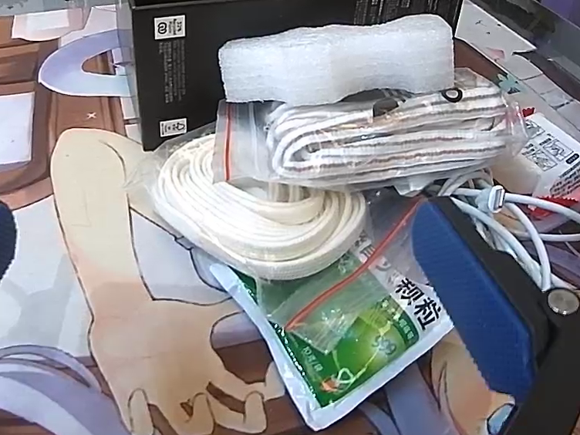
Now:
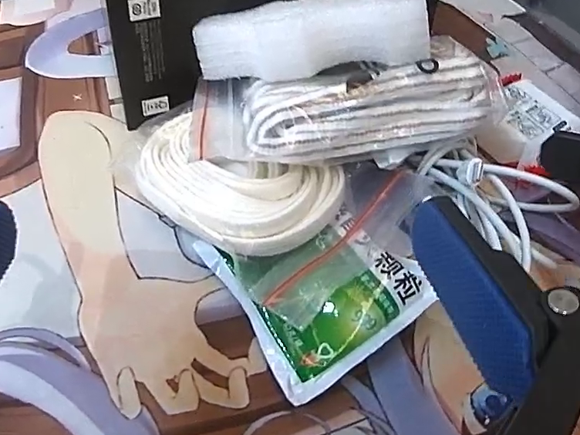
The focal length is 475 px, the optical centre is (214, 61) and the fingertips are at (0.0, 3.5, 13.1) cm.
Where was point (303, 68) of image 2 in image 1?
[328, 93]
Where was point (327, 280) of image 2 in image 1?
[348, 305]
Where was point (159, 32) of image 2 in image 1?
[182, 52]
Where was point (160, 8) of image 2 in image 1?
[185, 28]
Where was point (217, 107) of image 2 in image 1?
[240, 130]
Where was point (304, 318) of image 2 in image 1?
[327, 342]
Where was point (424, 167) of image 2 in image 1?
[443, 195]
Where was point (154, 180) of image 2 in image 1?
[173, 200]
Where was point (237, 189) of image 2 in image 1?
[258, 212]
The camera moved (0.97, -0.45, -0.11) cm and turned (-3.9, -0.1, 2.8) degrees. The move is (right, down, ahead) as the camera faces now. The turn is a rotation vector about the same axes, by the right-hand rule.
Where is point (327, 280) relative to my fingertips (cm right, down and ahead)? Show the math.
In image 1: (348, 305)
Lens distortion: too large to triangulate
Depth by eye: about 13.4 cm
Right of the camera: about 3.5 cm
Down from the camera: about 6.8 cm
From the fingertips = (right, down, depth) - fingertips = (3.5, 6.8, 13.4) - (0.0, 3.5, 13.1) = (3.5, 3.3, 0.3) cm
If I closed now, would that point be between the fingertips? no
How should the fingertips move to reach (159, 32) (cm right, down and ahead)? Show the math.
In image 1: (182, 52)
Lens distortion: small
Without the rotation = (182, 52) rotated by (3.9, 0.1, -2.8) degrees = (182, 21)
Parallax in x = 182 - 159 = 23 px
Pixels from centre = 182 - 214 = -32 px
Depth = (focal length * move right - pixels from centre * move ahead) / parallax = (475 * 0.97 - (-32) * (-0.11)) / 23 = (460.75 - 3.52) / 23 = 457.23 / 23 = 19.9 cm
Right of the camera = (x - centre x) * depth / focal length = (159 - 214) * 19.9 / 475 = -2.3 cm
Down from the camera = (y - centre y) * depth / focal length = (32 - 61) * 19.9 / 475 = -1.2 cm
From the fingertips = (right, down, depth) - fingertips = (-2.3, -1.2, 19.9) - (0.0, 3.5, 13.1) = (-2.3, -4.7, 6.8) cm
If I closed now, would that point be between the fingertips? no
